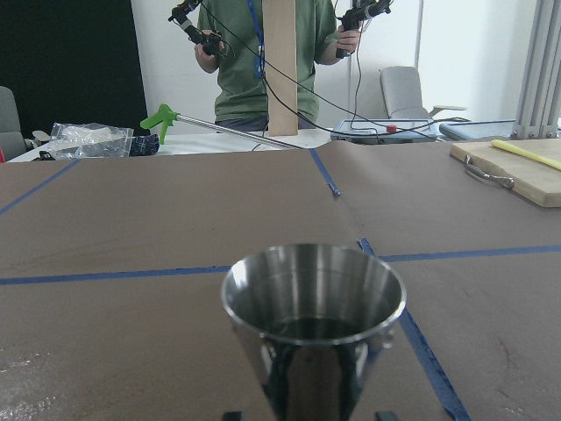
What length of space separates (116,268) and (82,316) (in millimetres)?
66

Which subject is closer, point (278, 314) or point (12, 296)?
point (278, 314)

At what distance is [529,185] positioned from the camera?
1.507 ft

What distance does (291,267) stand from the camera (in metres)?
0.126

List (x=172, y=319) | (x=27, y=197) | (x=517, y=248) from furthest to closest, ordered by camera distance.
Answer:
(x=27, y=197) > (x=517, y=248) > (x=172, y=319)

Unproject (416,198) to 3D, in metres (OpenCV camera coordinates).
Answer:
(0.159, -0.017, 0.478)

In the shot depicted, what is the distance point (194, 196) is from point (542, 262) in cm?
37.2

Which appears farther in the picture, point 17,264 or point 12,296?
point 17,264

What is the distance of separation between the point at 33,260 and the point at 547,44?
2.538 feet

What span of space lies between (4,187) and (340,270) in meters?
0.609

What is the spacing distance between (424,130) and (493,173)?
66.9 cm

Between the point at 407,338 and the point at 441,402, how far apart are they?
0.164 feet

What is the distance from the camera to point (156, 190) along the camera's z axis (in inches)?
21.03

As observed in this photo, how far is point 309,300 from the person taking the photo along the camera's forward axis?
12.7 centimetres

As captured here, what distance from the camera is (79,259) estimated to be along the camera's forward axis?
36.8 cm

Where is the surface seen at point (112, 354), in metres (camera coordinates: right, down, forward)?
(-0.104, 0.088, 0.252)

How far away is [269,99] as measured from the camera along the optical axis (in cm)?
126.3

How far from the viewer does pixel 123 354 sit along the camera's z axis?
0.824 feet

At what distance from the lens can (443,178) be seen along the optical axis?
1.777ft

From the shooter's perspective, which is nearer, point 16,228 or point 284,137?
point 16,228

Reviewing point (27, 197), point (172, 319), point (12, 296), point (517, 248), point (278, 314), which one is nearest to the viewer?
point (278, 314)

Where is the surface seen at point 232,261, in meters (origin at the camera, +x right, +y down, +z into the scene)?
(-0.042, 0.043, 0.354)

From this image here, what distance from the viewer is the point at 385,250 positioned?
1.192 feet
